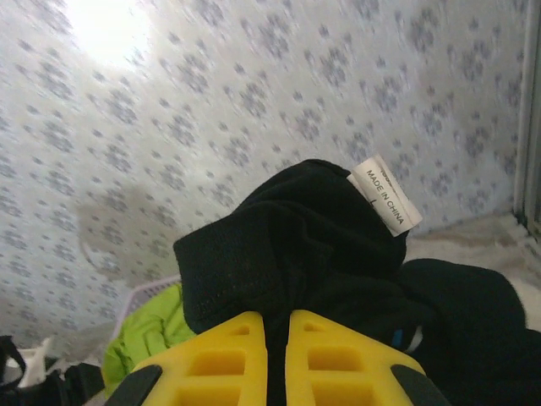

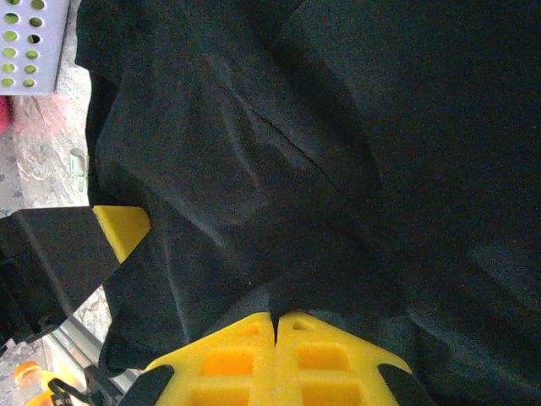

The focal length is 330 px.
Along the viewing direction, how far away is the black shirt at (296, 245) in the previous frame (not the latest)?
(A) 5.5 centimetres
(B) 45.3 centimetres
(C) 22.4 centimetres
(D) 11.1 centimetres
(D) 11.1 centimetres

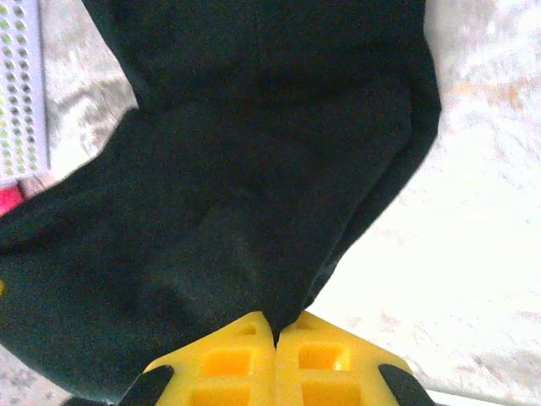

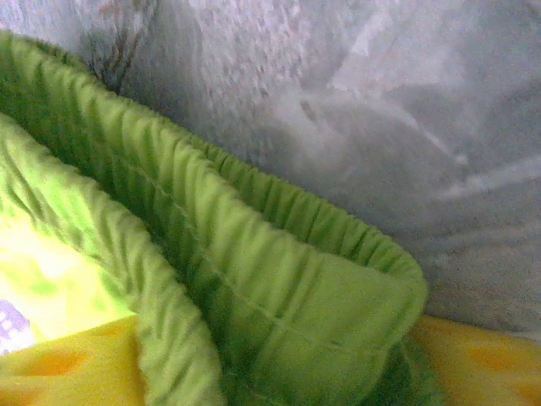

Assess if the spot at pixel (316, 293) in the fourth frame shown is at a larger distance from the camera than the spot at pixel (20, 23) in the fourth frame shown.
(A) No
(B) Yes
(A) No

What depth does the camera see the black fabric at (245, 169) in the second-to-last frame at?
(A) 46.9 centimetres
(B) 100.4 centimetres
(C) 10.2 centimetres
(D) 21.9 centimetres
(D) 21.9 centimetres

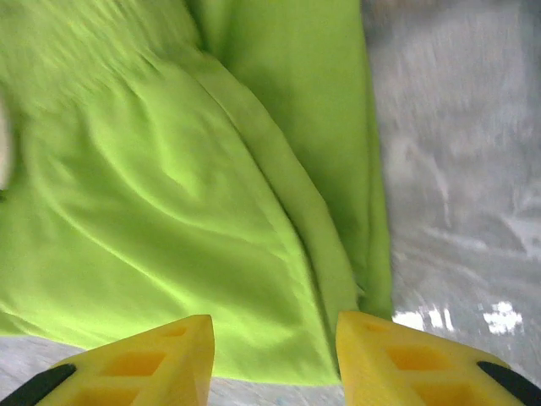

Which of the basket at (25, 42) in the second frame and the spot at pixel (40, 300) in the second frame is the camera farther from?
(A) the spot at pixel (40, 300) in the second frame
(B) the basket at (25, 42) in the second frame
(B) the basket at (25, 42) in the second frame

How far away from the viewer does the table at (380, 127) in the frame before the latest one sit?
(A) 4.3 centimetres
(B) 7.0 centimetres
(B) 7.0 centimetres

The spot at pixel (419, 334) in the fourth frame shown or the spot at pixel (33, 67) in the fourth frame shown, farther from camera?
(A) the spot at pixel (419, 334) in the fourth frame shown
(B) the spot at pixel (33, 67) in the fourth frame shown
(B) the spot at pixel (33, 67) in the fourth frame shown

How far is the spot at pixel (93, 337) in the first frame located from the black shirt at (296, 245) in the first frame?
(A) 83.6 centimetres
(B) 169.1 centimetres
(A) 83.6 centimetres

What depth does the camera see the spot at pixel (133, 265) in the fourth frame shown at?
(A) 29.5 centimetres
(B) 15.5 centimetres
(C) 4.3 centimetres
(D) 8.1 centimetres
(D) 8.1 centimetres

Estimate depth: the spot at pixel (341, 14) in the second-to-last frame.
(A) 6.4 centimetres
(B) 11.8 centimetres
(A) 6.4 centimetres

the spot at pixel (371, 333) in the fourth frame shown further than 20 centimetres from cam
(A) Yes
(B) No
(B) No

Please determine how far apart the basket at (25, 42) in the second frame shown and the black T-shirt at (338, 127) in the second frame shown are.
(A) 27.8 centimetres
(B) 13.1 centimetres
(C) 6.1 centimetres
(A) 27.8 centimetres

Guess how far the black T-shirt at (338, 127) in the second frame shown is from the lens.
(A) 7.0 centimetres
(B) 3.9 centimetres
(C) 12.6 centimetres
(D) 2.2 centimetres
(C) 12.6 centimetres

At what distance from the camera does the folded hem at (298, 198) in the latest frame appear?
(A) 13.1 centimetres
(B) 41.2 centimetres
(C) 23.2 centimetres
(A) 13.1 centimetres

